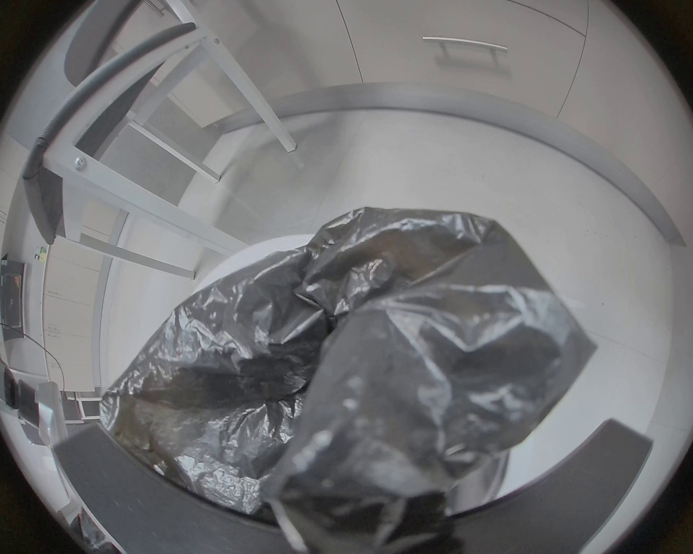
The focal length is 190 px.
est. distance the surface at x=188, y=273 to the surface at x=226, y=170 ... 40.8 centimeters
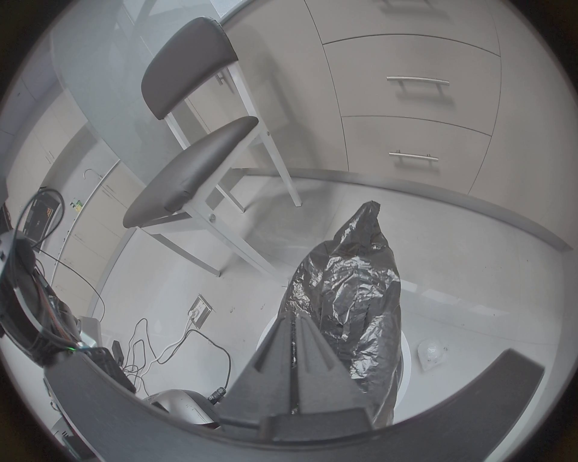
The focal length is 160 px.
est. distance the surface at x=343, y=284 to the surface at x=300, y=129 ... 59.6 centimeters
